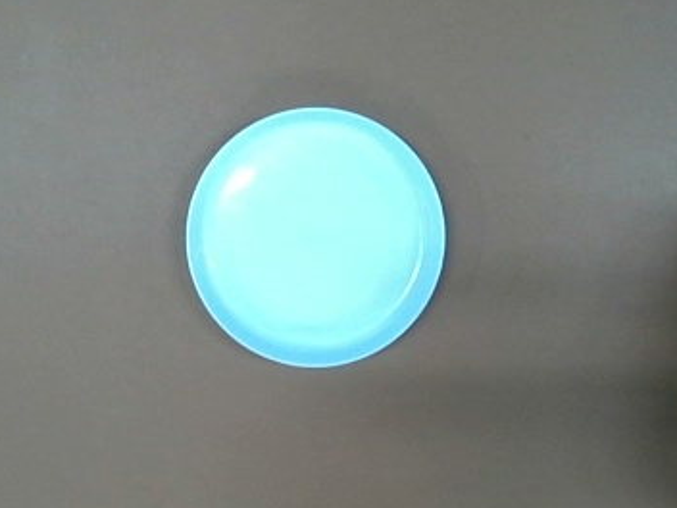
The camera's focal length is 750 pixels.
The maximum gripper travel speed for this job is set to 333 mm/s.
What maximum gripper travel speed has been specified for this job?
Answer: 333 mm/s
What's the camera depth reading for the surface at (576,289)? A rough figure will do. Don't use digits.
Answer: Fifty-seven centimetres.
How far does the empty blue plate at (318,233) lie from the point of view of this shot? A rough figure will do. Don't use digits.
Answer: Fifty-five centimetres.
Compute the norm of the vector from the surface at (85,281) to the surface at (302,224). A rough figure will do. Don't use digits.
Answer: Seventeen centimetres.
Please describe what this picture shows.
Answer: The picture shows a single light blue plate with nothing on it, resting on a plain grey-brown surface.
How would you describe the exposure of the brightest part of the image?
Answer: The brightest area appears overexposed, with little visible surface detail.
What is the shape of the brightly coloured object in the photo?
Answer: The object is round.
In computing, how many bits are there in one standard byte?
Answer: Eight bits
